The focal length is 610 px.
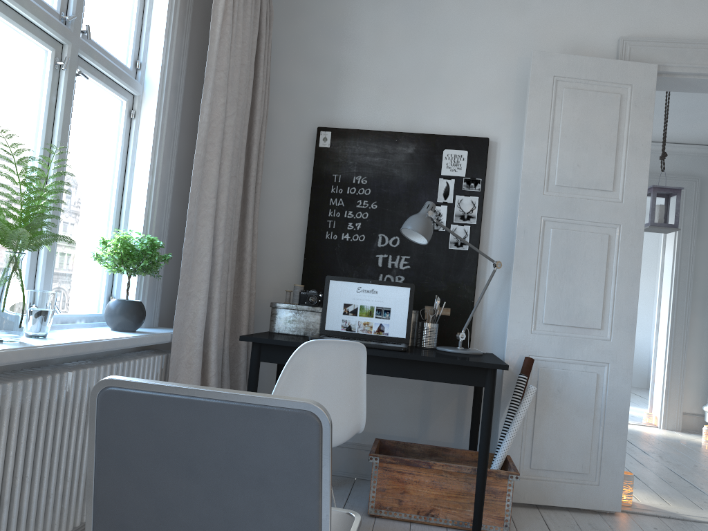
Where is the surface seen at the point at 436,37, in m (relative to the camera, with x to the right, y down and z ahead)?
(0.46, -1.34, 3.43)

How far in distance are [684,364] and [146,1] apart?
18.6ft

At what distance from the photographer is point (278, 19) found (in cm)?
355

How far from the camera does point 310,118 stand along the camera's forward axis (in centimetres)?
350

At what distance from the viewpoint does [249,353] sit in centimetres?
332

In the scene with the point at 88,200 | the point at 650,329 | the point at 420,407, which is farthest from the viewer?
the point at 650,329

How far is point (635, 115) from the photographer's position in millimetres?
3196

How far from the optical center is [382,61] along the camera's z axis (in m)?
3.46

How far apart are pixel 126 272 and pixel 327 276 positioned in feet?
3.38

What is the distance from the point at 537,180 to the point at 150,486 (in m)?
2.62

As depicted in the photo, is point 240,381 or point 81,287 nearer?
point 81,287

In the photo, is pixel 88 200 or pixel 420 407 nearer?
pixel 88 200

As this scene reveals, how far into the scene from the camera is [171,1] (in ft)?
8.88

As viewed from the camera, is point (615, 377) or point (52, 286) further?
point (615, 377)

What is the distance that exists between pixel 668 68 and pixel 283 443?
317cm

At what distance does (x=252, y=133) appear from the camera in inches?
126

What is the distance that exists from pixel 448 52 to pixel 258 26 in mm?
1048

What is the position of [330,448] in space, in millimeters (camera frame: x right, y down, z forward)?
(-39, 282, 1008)

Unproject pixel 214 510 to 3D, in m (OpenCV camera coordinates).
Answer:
(-0.24, 0.40, 1.06)

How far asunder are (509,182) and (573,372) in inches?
41.7

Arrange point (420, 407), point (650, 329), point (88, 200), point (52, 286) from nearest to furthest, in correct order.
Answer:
point (52, 286) < point (88, 200) < point (420, 407) < point (650, 329)

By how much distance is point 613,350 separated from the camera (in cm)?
315

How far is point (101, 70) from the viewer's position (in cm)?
237
